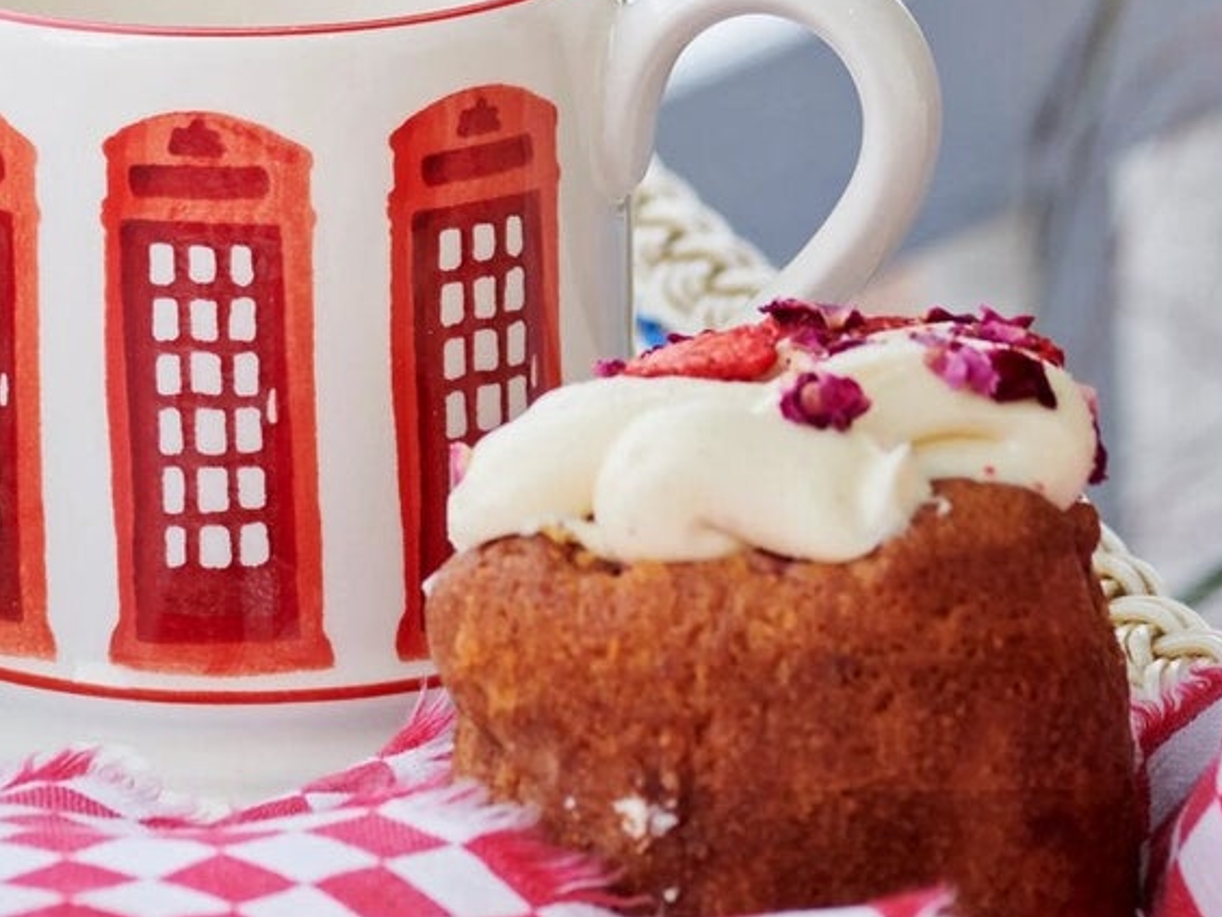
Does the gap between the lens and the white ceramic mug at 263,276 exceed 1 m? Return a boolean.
False
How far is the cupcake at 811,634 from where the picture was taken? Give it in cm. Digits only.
60.1
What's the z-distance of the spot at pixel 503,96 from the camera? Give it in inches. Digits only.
26.1
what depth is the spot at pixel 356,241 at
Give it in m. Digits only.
0.656
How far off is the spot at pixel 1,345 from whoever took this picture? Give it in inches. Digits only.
26.2
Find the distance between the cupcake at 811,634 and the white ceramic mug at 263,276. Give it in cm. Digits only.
7.9
